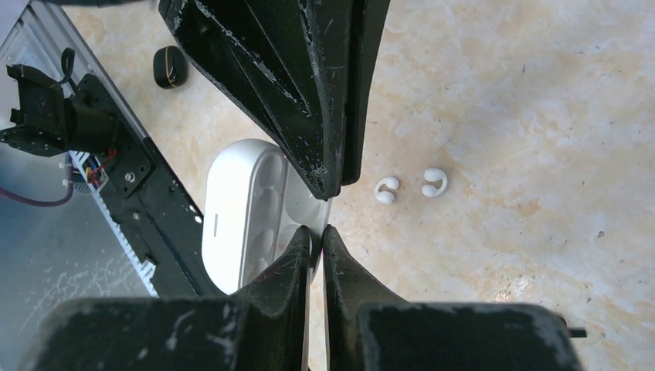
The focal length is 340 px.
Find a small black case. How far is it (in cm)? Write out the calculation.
Pixel: (170, 66)
Opposite edges: (170, 45), (170, 88)
Apparent size = 88 - 45 = 43 px
Physical size ~ 5.3 cm
Distance from the camera = focal length * physical size / apparent size = 340 * 5.3 / 43 = 41.9 cm
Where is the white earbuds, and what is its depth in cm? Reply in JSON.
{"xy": [387, 189], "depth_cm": 34.2}
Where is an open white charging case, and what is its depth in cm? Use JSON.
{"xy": [232, 193], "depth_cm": 12.4}
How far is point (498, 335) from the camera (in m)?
0.033
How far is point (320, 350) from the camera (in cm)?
36.1
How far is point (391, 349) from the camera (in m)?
0.032
